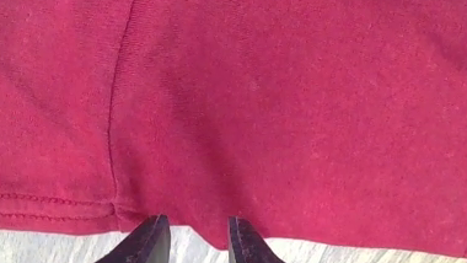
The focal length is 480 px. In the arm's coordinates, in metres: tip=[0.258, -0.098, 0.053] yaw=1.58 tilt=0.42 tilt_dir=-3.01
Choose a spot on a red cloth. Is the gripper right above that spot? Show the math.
Red cloth: at (353, 58)
Going straight down, the gripper lands at: (206, 168)
Offset right in the picture ≈ 0.050 m
Offset up in the picture ≈ 0.043 m
Picture right, in the arm's axes = (cos(yaw), sin(yaw)) = (cos(1.58), sin(1.58)) = (-0.009, 1.000)
Picture up, in the arm's axes = (-sin(yaw), cos(yaw)) = (-1.000, -0.009)
Move = offset right × picture right + offset up × picture up = 0.050 × (-0.009, 1.000) + 0.043 × (-1.000, -0.009) = (-0.043, 0.050) m
Goal = tip + move = (0.258, -0.098) + (-0.043, 0.050) = (0.215, -0.048) m
Distance to move = √((-0.043)² + 0.050²) = 0.066 m
Lined up (within 0.02 m)? 0.066 ≥ 0.02, so no
